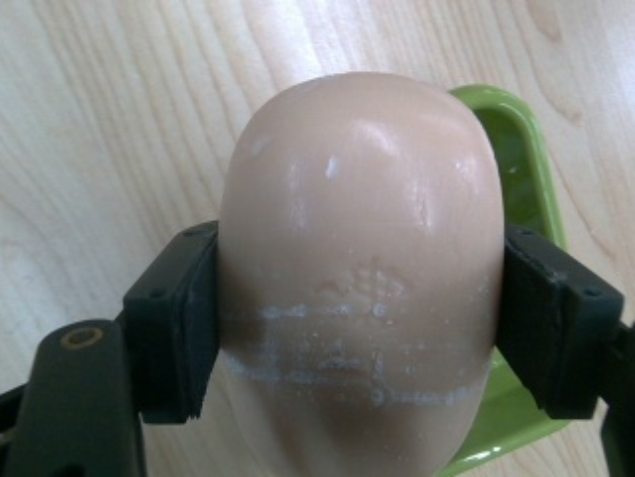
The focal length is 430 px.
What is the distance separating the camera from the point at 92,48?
15.2 cm

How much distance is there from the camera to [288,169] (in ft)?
0.226

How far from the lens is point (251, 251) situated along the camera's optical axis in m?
0.073

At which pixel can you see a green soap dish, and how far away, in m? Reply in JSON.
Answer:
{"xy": [518, 158], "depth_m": 0.145}

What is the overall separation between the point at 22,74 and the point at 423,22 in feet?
0.478

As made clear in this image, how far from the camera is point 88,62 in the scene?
15.2 cm

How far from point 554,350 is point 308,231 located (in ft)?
0.145

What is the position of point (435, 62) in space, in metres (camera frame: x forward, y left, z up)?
(0.167, -0.046, 0.069)

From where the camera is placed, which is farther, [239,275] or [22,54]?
[22,54]

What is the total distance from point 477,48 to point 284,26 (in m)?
0.076

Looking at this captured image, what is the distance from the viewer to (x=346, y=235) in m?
0.067

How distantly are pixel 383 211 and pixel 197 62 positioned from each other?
120 millimetres

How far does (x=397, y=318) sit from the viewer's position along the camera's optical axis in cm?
7.0

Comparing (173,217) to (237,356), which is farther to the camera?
(173,217)

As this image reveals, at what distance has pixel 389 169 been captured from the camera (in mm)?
67

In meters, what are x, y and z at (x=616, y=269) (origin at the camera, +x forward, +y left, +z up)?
(0.194, -0.137, -0.014)

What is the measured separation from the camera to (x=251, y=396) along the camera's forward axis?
8.0cm

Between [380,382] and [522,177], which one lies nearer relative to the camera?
[380,382]
